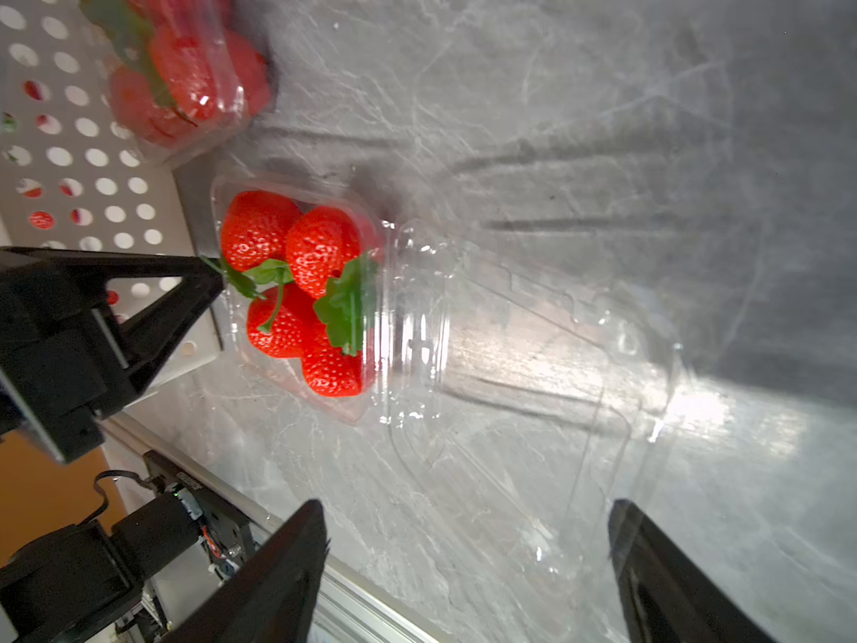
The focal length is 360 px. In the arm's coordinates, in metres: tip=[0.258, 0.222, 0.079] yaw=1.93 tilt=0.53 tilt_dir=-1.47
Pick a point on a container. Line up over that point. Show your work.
Container: pixel (519, 391)
Going straight down, the gripper lands at: (549, 395)
Gap right in the picture ≈ -0.014 m
Gap up in the picture ≈ -0.002 m
Picture right, in the arm's axes = (cos(yaw), sin(yaw)) = (cos(1.93), sin(1.93)) = (-0.352, 0.936)
Picture up, in the arm's axes = (-sin(yaw), cos(yaw)) = (-0.936, -0.352)
Move = gap right × picture right + gap up × picture up = -0.014 × (-0.352, 0.936) + (-0.002) × (-0.936, -0.352) = (0.007, -0.012) m
Target = tip + move = (0.258, 0.222) + (0.007, -0.012) = (0.265, 0.210) m
Length of the move = √(0.007² + (-0.012)²) = 0.014 m
Already lined up (within 0.02 m)? 0.014 < 0.02, so yes
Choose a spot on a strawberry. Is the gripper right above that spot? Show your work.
Strawberry: pixel (262, 215)
Going straight down, the gripper lands at: (549, 395)
Gap right in the picture ≈ -0.131 m
Gap up in the picture ≈ 0.064 m
Picture right, in the arm's axes = (cos(yaw), sin(yaw)) = (cos(1.93), sin(1.93)) = (-0.352, 0.936)
Picture up, in the arm's axes = (-sin(yaw), cos(yaw)) = (-0.936, -0.352)
Move = gap right × picture right + gap up × picture up = -0.131 × (-0.352, 0.936) + 0.064 × (-0.936, -0.352) = (-0.014, -0.145) m
Target = tip + move = (0.258, 0.222) + (-0.014, -0.145) = (0.244, 0.077) m
Length of the move = √((-0.014)² + (-0.145)²) = 0.146 m
Lined up (within 0.02 m)? 0.146 ≥ 0.02, so no
